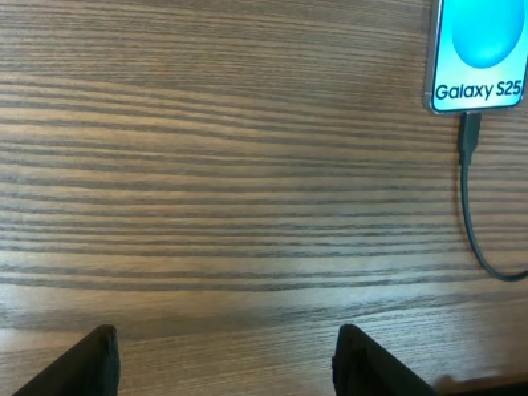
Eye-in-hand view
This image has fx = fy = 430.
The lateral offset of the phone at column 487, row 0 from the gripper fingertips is 15.0cm right.
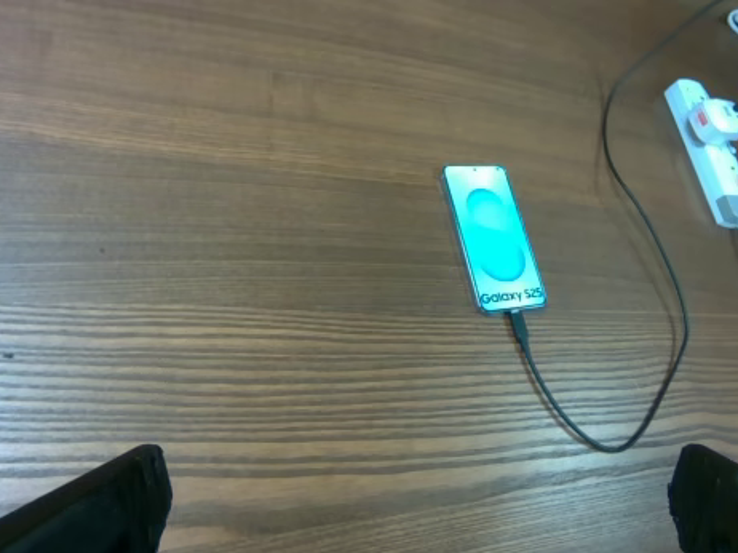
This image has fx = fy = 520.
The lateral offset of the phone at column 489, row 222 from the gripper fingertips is 5.9cm right.
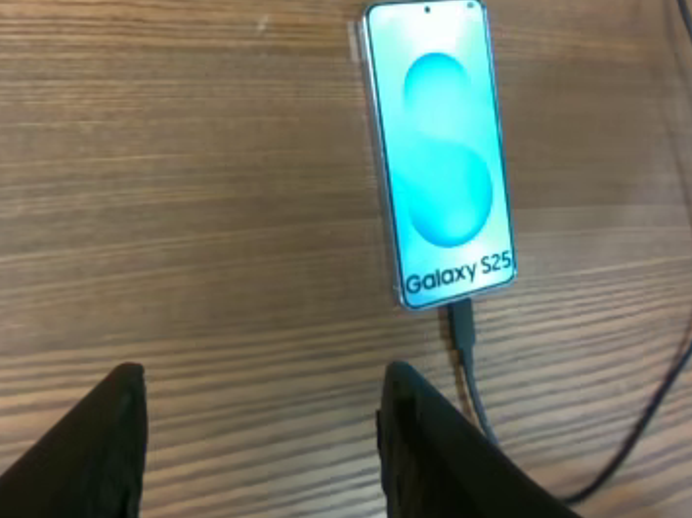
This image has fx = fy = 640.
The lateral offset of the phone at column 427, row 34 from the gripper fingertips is 7.5cm right.
